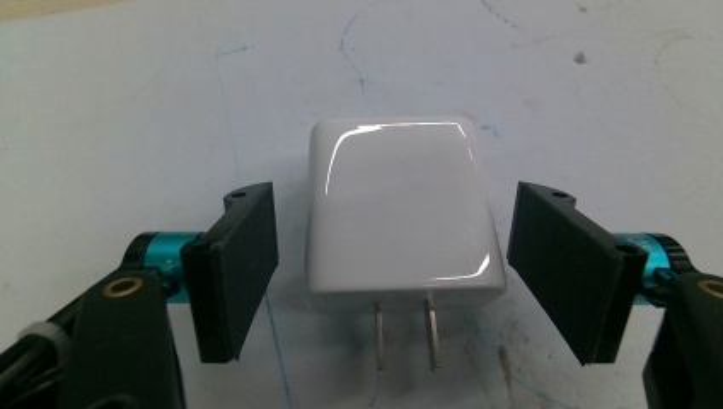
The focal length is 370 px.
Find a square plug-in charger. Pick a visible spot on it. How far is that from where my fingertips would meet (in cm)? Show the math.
Where the fingertips would meet: at (394, 211), depth ~ 11.2 cm
Square plug-in charger: at (403, 247), depth ~ 8.5 cm
Forward = object depth - fingertip depth = 8.5 - 11.2 = -2.7 cm
Right of the fingertips ~ 0.0 cm
Down from the fingertips ~ 0.8 cm
Distance = sqrt(forward**2 + right**2 + down**2) = sqrt((-2.7)**2 + 0.0**2 + 0.8**2) = 2.8 cm
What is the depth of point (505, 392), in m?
0.097
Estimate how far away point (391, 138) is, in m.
0.099
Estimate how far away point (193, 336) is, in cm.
8.9
